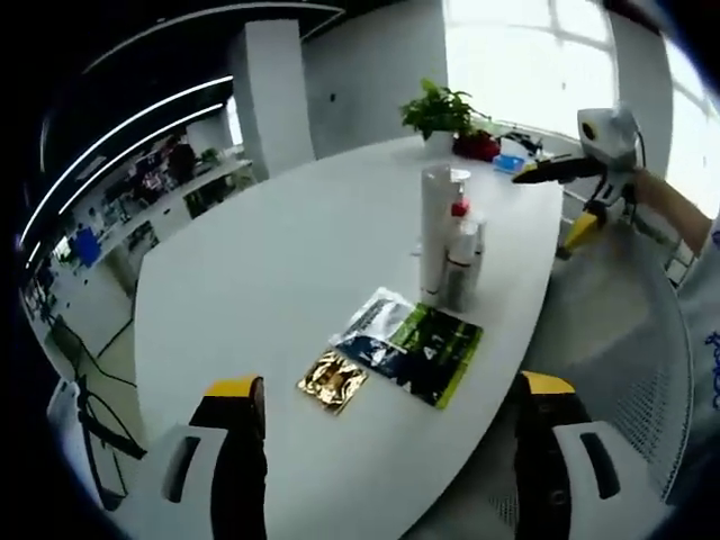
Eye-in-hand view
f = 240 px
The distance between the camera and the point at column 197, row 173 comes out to 2.29 m.
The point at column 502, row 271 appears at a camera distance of 0.36 m.
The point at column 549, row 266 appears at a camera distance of 0.35 m.
